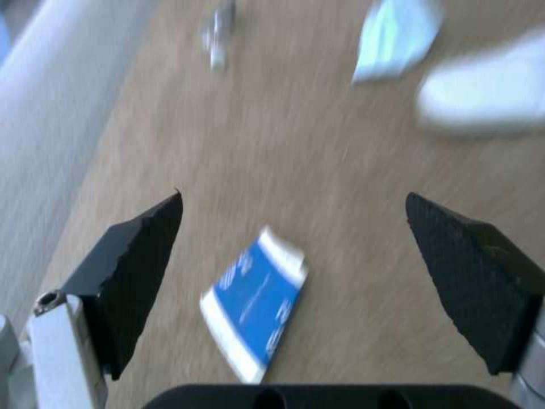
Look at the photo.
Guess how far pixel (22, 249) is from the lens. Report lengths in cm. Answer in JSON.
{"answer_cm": 77.2}
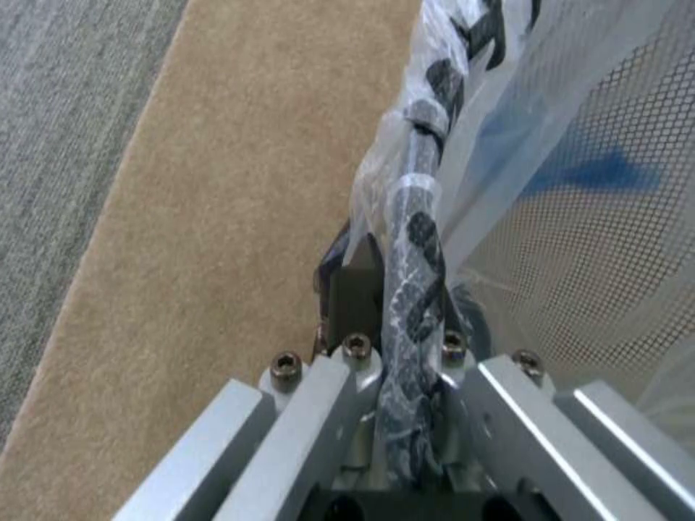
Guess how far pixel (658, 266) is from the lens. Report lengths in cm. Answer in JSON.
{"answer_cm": 17.8}
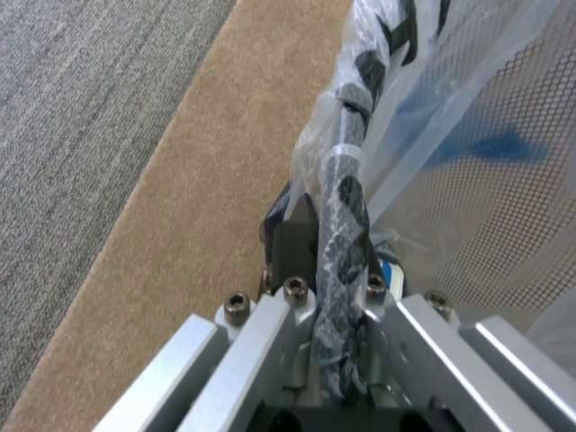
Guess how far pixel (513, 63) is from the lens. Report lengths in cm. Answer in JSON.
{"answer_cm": 16.8}
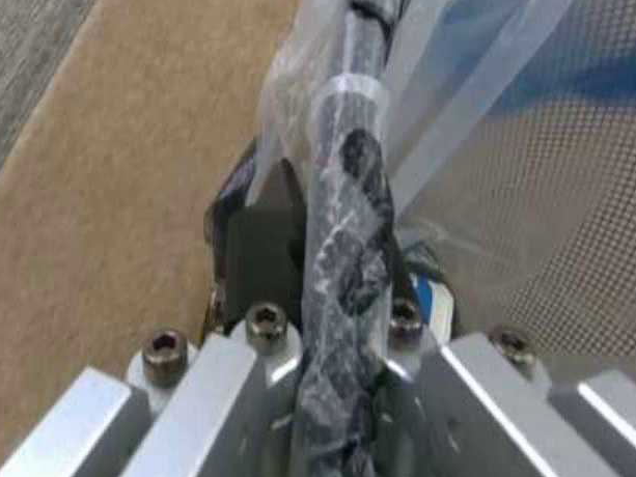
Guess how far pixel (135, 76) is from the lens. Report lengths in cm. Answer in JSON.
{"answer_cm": 43.3}
